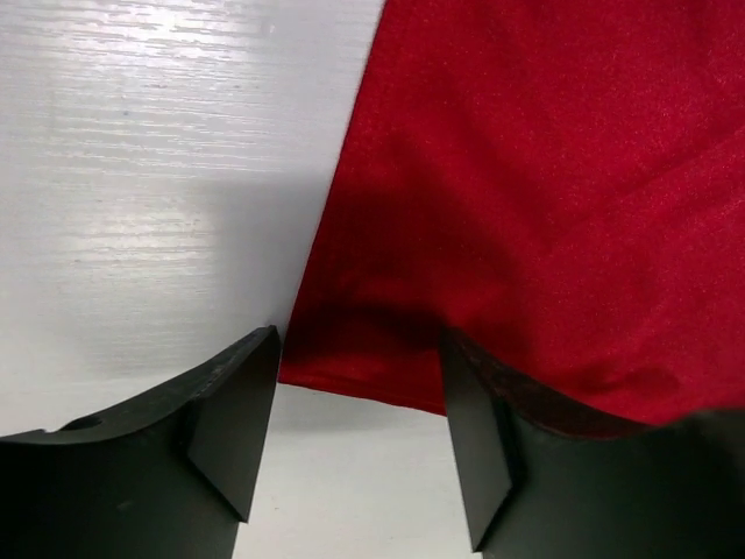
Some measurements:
With a tolerance of 5 centimeters, is the gripper pointed at the bright red cloth napkin seen at (537, 195)?
[A] No
[B] Yes
A
Determine if the end effector, advanced 5 centimeters along its pointing direction, would still be short of the bright red cloth napkin seen at (537, 195).
[A] Yes
[B] No
B
